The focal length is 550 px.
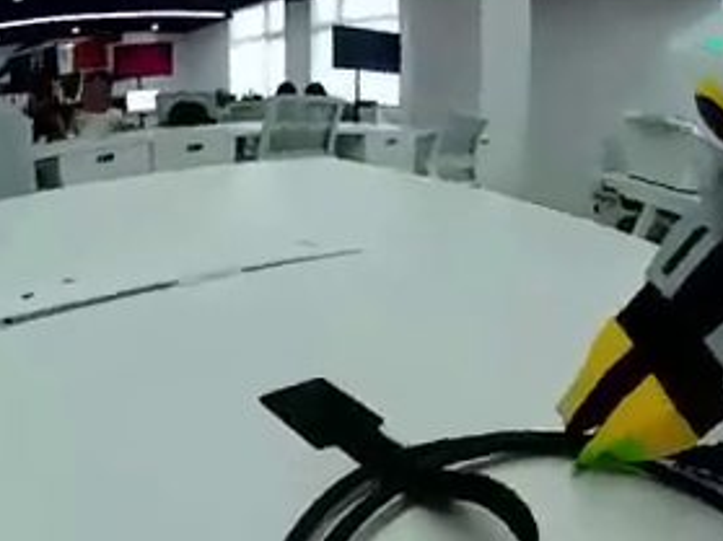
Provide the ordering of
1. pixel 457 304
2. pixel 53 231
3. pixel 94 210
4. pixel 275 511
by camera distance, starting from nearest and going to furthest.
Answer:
pixel 275 511, pixel 457 304, pixel 53 231, pixel 94 210

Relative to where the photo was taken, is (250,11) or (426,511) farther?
(250,11)

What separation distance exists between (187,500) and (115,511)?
0.03 m

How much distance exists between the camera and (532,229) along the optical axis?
2.108 feet

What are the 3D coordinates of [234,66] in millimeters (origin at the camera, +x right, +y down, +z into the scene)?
(-1511, -2759, 6762)

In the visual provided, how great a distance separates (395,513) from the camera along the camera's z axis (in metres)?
0.17

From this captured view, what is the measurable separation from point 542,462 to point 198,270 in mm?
279

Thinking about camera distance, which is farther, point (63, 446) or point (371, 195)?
point (371, 195)

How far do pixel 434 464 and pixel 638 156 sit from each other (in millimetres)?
2323

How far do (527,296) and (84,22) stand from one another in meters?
7.48

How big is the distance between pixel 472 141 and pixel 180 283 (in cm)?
344.1

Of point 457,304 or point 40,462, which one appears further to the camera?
point 457,304

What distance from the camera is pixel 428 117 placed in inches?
170.16

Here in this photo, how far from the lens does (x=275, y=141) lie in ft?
8.59

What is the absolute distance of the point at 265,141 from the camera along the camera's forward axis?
8.462 ft

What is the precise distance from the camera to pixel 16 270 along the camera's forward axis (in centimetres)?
39.0

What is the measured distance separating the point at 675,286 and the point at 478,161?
4.00m

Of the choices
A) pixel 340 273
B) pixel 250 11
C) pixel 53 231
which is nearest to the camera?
pixel 340 273

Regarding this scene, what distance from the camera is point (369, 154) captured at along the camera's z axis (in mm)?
3066

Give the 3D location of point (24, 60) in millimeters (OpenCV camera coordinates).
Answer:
(-2921, -2160, 4156)

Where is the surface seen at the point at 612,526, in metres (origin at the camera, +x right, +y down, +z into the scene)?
(0.096, 0.084, 0.167)

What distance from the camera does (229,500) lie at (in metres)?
0.16

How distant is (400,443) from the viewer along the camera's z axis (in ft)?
0.68
